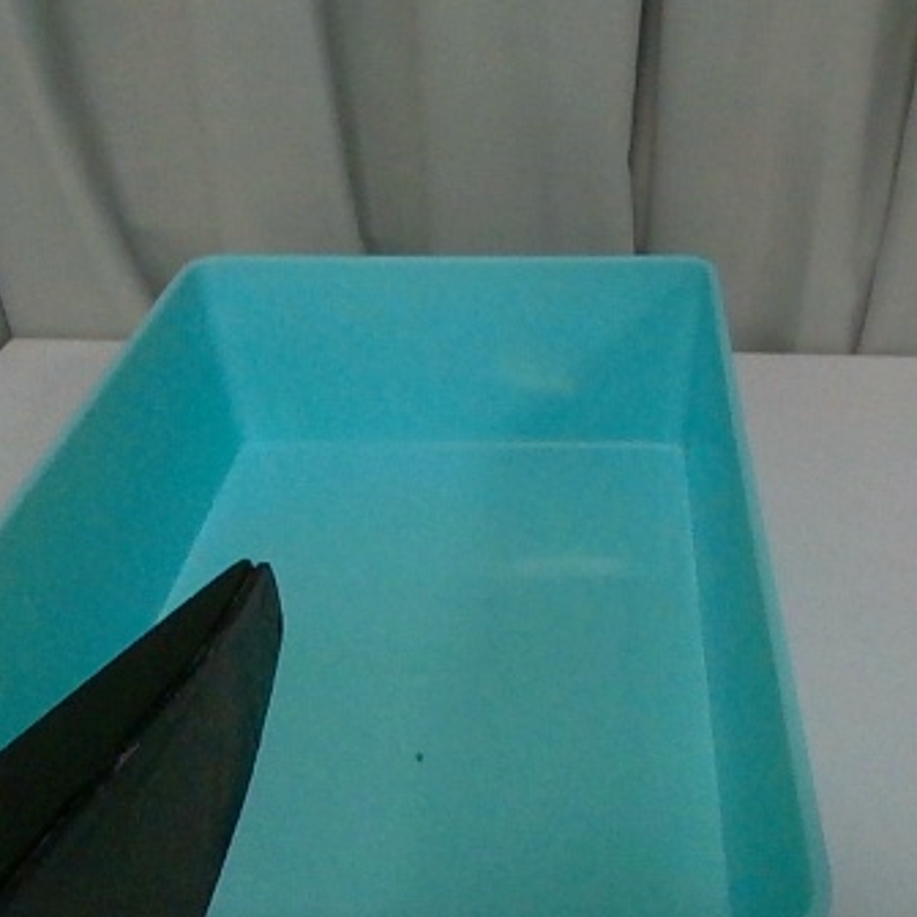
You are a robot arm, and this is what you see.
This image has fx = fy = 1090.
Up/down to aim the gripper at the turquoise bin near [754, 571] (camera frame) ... down
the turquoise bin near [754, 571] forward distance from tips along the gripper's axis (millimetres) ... 165
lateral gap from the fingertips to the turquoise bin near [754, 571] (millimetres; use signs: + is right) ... 36
